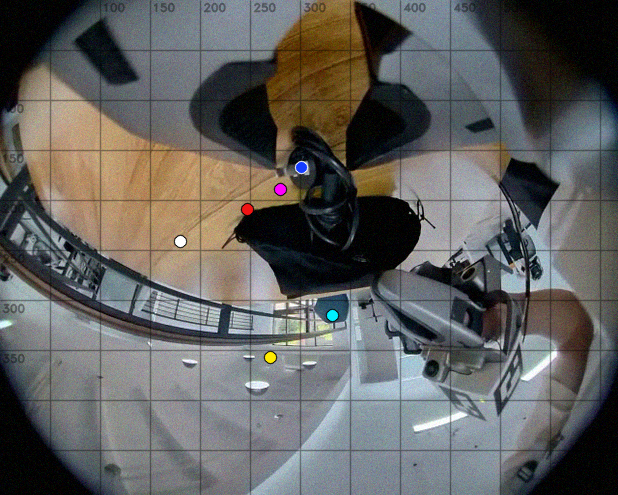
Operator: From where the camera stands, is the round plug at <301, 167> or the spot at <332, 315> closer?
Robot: The round plug at <301, 167>.
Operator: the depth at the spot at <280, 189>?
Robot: Roughly 147 mm.
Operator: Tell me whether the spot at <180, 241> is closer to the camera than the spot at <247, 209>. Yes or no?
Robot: No.
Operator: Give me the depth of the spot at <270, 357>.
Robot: Roughly 4883 mm.
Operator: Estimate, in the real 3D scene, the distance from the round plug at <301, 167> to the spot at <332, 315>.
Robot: Roughly 1781 mm.
